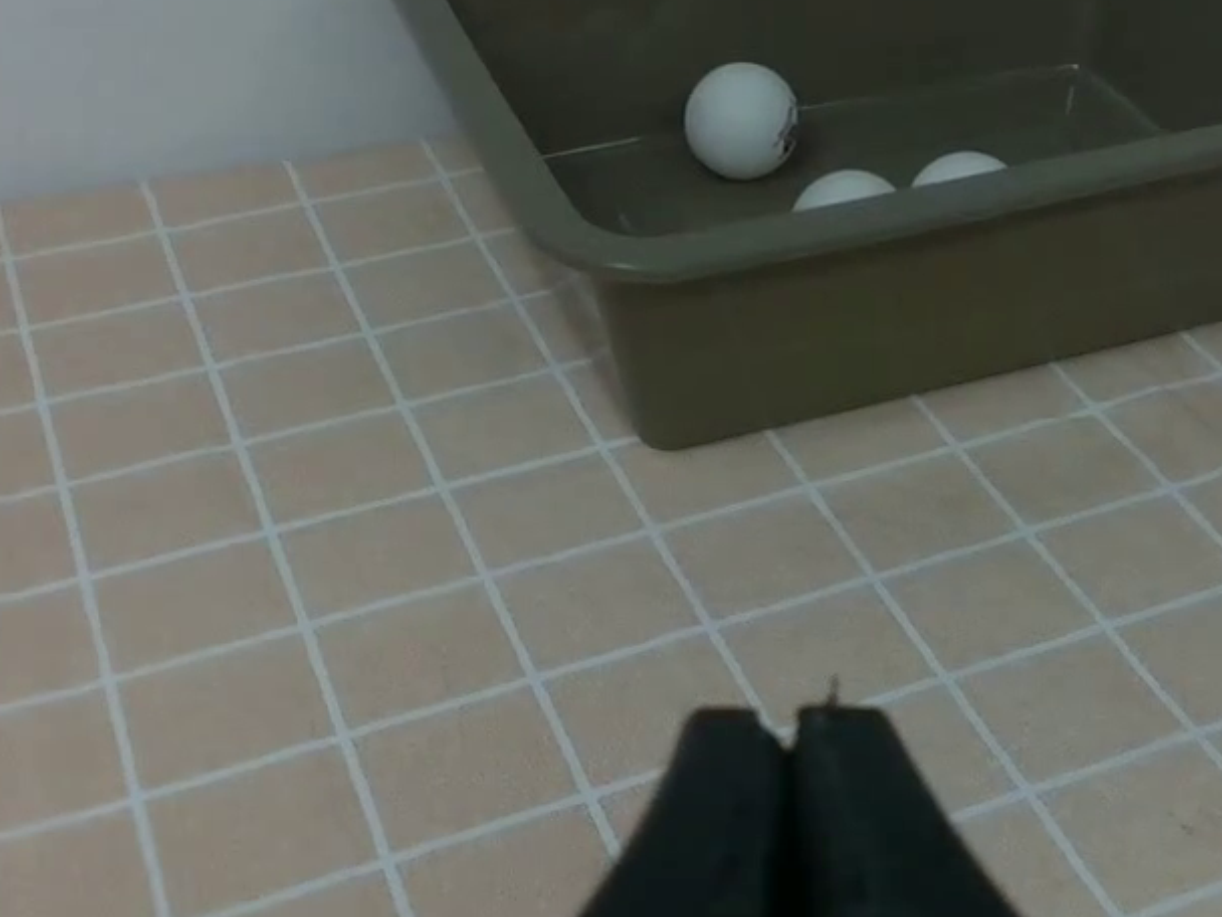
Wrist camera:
Looking at the picture, what's the actual width of the white table tennis ball at (736, 115), in millimetres? Just the number.
38

Could you estimate how far the white table tennis ball at (736, 115) is from the camera, in millimetres? Just the number.
614

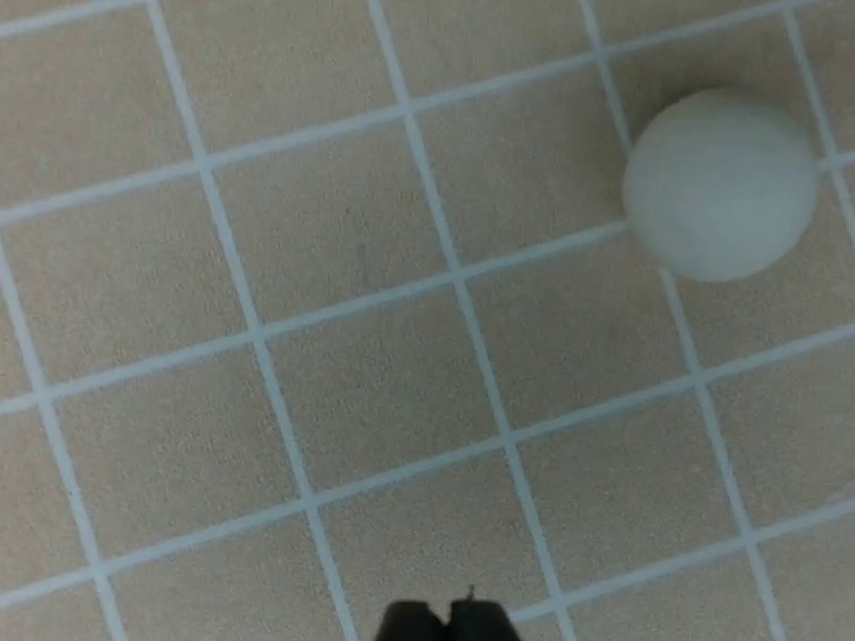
Could you estimate how far the white table tennis ball is from the camera, in millimetres? Just the number.
209

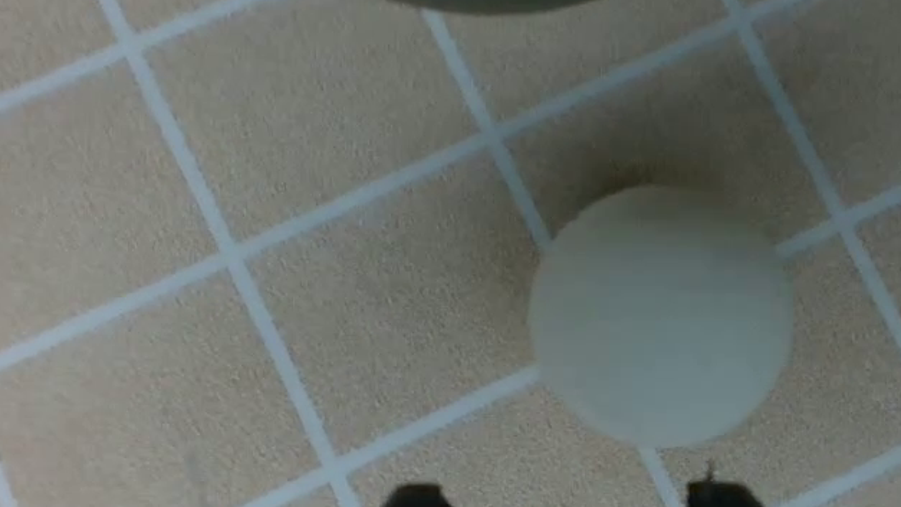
Could you estimate how far the white table tennis ball is from the camera, in millimetres? Just the number.
184

